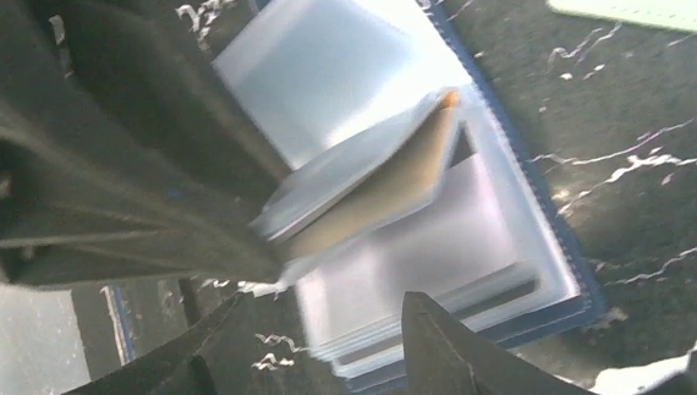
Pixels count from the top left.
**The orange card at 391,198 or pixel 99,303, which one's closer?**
orange card at 391,198

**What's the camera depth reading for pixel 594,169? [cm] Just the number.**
16.0

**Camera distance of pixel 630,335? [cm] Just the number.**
15.6

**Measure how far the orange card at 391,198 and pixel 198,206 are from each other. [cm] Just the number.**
5.2

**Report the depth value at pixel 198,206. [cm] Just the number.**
14.0

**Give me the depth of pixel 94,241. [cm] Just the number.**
15.1

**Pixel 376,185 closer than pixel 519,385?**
no

